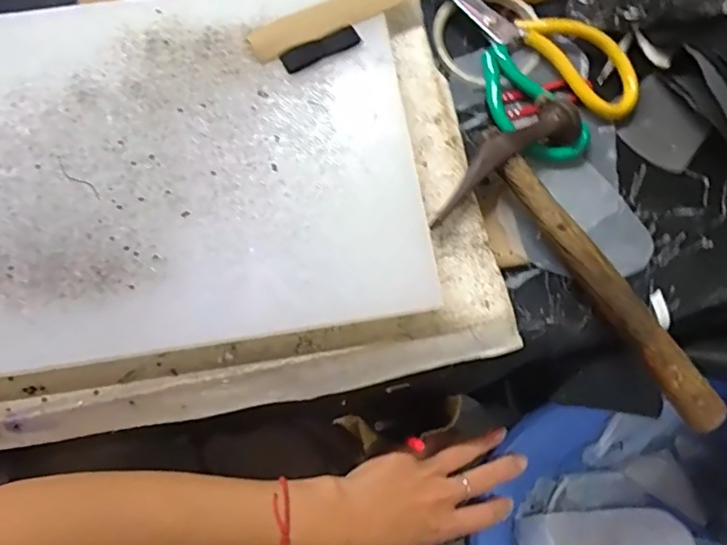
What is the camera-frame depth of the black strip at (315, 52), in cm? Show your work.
Opposite edges: (283, 65), (357, 33)
Physical size parallel to the image plane ≈ 5.7 cm
Size in the image = √((357 − 283)² + (65 − 33)²) = 81 px
Focal length ≈ 540 px
Depth = focal length × physical size / size in the image = 540 × 5.7 / 81 = 38.0 cm
